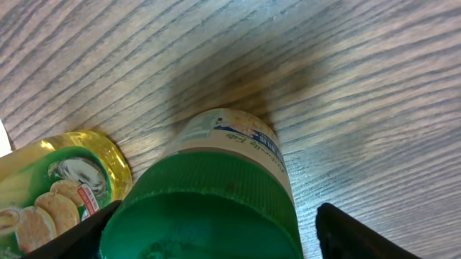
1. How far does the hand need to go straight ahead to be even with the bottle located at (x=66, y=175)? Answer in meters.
0.026 m
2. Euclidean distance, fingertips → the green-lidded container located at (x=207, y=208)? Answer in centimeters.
3.5 cm
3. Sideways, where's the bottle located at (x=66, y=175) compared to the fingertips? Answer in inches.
left by 3.3 in
